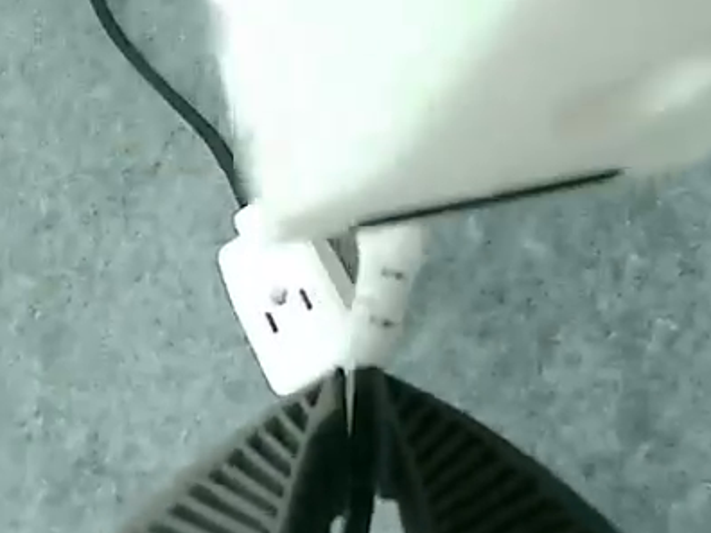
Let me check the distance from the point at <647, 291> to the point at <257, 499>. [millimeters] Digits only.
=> 113
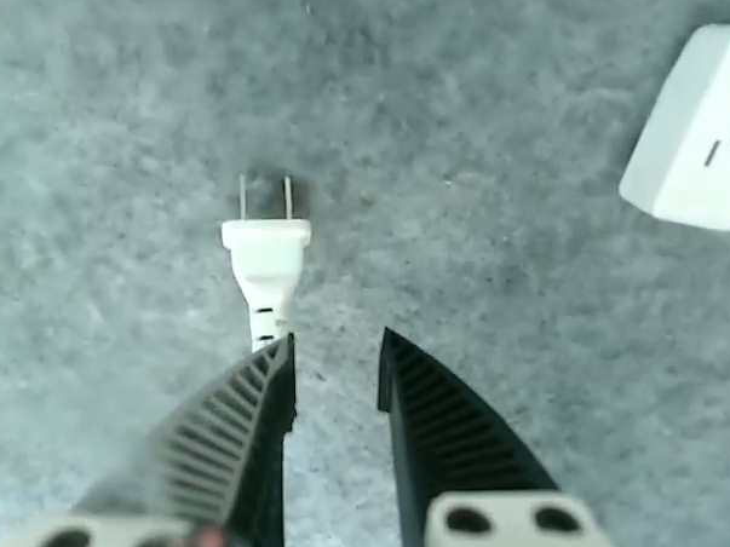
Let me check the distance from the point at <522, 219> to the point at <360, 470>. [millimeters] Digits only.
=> 124
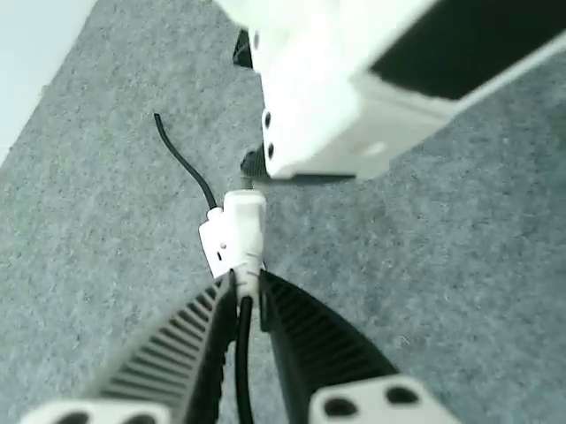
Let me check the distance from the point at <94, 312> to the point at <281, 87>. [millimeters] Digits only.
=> 247
